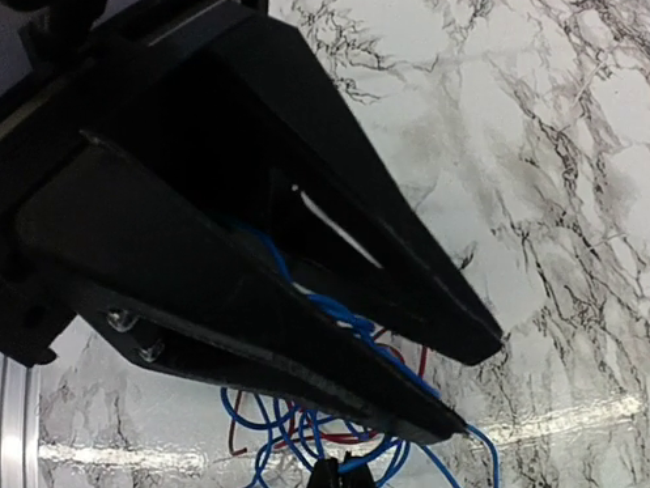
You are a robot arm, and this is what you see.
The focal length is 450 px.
Along the optical axis, the spot at x=178, y=385 lies beyond the spot at x=552, y=410 by 5 cm.
The range from the camera to the spot at x=441, y=213 is 21 cm.
The z-distance from the camera to the spot at x=190, y=255 is 7 cm.
